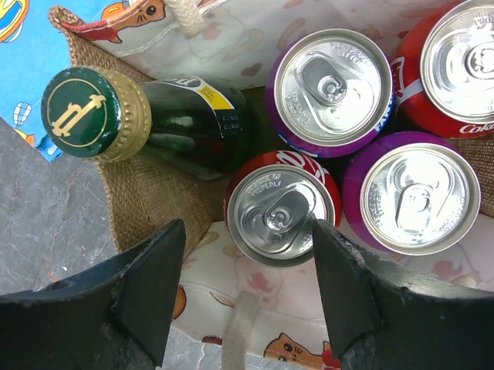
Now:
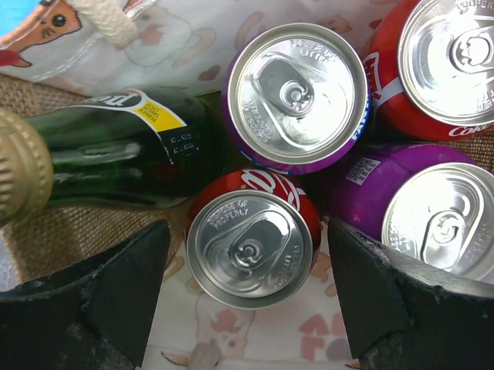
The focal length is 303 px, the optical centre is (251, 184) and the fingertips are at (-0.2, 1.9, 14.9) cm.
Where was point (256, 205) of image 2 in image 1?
[288, 178]
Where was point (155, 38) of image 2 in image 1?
[214, 34]
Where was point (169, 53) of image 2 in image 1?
[222, 48]
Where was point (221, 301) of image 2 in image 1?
[254, 260]
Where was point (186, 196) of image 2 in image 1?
[226, 172]
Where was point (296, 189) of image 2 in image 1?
[322, 168]
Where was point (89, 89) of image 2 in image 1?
[154, 70]
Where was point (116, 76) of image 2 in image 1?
[177, 63]
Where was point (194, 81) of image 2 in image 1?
[238, 75]
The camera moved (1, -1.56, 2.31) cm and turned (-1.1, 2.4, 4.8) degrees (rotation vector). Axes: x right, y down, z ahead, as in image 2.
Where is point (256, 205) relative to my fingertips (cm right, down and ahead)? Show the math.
Match in image 1: (288, 178)
Lens distortion: small
With the camera's turn undone = (288, 178) rotated by (1.1, -2.4, -4.8) degrees = (274, 170)
Shift in y = 170 - 205 = -35 px
Pixels from centre = 170 - 184 = -14 px
Depth = (focal length * move down - pixels from centre * move ahead) / shift = (303 * (-1.56) - (-14) * 2.31) / (-35) = (-472.68 - (-32.34)) / (-35) = -440.34 / (-35) = 12.6 cm
Right of the camera = (x - centre x) * depth / focal length = (256 - 251) * 12.6 / 303 = 0.2 cm
Down from the camera = (y - centre y) * depth / focal length = (205 - 184) * 12.6 / 303 = 0.9 cm
Offset = (right, down, depth) - fingertips = (0.2, 0.9, 12.6) - (-0.2, 1.9, 14.9) = (0.4, -1.0, -2.3) cm
Between the fingers? no
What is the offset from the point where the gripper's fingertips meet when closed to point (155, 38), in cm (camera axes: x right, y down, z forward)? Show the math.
Match in image 1: (214, 34)
Lens distortion: small
With the camera's turn undone = (214, 34) rotated by (1.1, -2.4, -4.8) degrees = (188, 30)
Shift in x = 188 - 155 = 33 px
Pixels from centre = 188 - 251 = -63 px
Depth = (focal length * move right - pixels from centre * move ahead) / shift = (303 * 1 - (-63) * 2.31) / 33 = (303 - (-145.53)) / 33 = 448.53 / 33 = 13.6 cm
Right of the camera ~ -4.4 cm
Down from the camera ~ -6.7 cm
Offset = (right, down, depth) - fingertips = (-4.4, -6.7, 13.6) - (-0.2, 1.9, 14.9) = (-4.2, -8.6, -1.3) cm
Between the fingers? no
